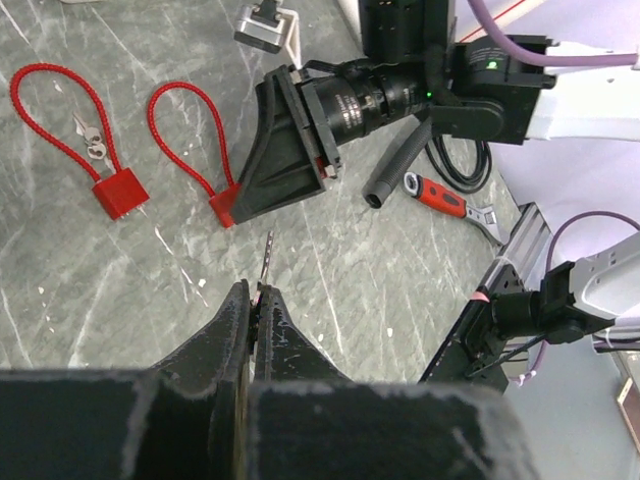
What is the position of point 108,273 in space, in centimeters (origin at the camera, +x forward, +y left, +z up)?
(33.3, 16.7, -2.7)

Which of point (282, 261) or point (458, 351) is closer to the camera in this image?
point (282, 261)

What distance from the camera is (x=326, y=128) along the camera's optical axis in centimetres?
34.9

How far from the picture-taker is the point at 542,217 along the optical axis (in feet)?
2.849

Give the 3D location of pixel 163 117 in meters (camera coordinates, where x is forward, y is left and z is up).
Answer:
(0.396, 0.145, 0.113)

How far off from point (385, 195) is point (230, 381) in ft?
1.609

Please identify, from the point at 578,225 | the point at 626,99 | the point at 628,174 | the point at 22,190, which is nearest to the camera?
the point at 22,190

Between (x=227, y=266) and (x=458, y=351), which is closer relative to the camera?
(x=227, y=266)

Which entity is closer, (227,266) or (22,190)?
(22,190)

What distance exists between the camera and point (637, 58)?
1.098 feet

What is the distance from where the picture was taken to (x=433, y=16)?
32.2 cm

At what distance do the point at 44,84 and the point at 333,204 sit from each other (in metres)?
0.310

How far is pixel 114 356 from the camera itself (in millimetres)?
322

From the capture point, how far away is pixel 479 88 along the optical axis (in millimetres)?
344

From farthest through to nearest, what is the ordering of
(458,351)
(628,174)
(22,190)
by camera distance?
(628,174)
(458,351)
(22,190)

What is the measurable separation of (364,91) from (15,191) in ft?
0.916

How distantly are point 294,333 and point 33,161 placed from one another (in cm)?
31.2

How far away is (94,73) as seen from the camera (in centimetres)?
36.1

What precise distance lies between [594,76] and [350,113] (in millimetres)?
175

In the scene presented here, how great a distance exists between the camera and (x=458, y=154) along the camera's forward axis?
724 millimetres

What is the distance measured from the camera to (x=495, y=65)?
34.6cm

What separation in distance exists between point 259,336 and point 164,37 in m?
0.412

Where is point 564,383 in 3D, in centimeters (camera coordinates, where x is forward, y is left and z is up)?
(77.7, -41.0, -24.3)
